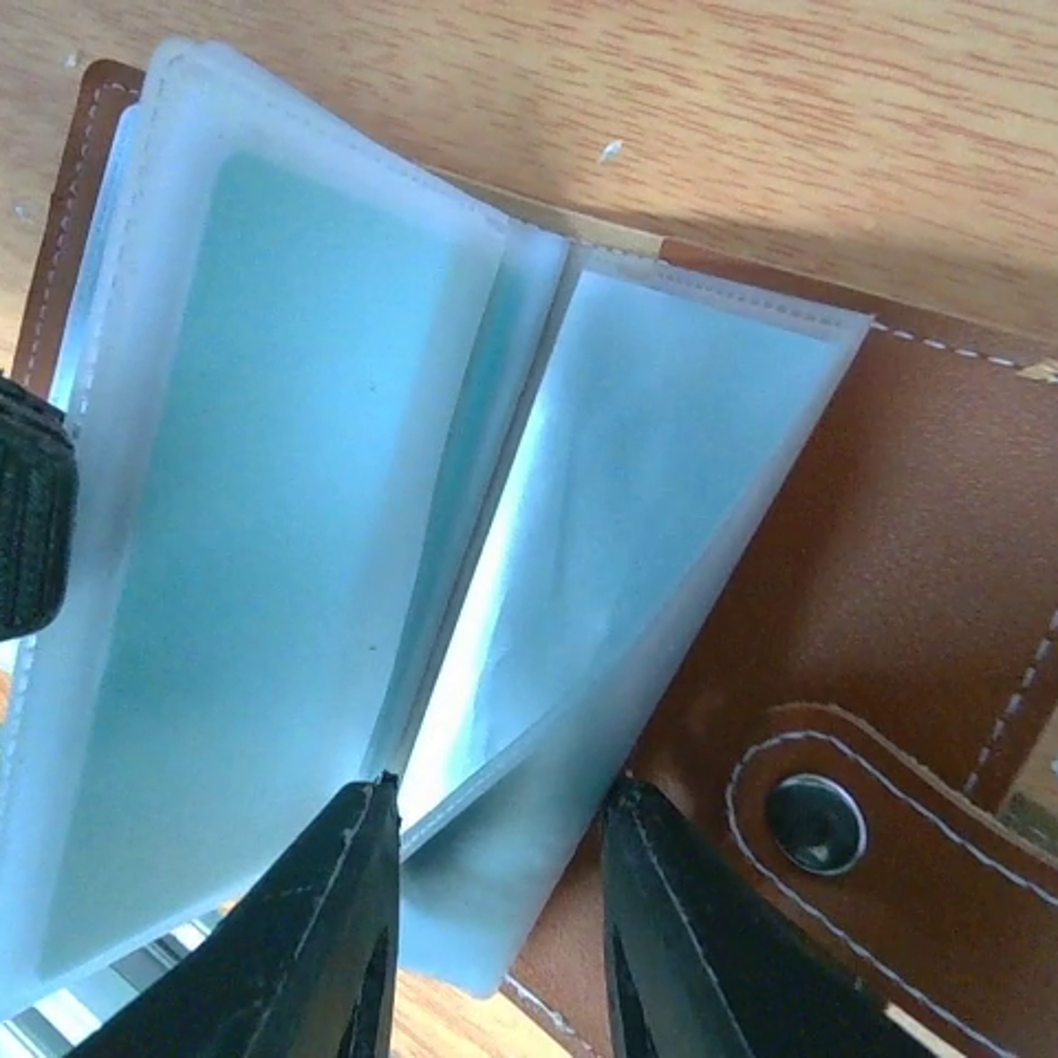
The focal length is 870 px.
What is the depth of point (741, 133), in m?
0.111
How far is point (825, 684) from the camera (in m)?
0.104
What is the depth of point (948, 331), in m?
0.101
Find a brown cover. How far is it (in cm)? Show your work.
Position in the image: (981, 486)
Endpoints: (887, 995), (934, 314)
Size in the image = √((934 - 887)² + (995 - 314)²) = 683 px
Physical size ≈ 7.6 cm
Depth = focal length · physical size / size in the image = 870 · 7.6 / 683 = 9.7 cm
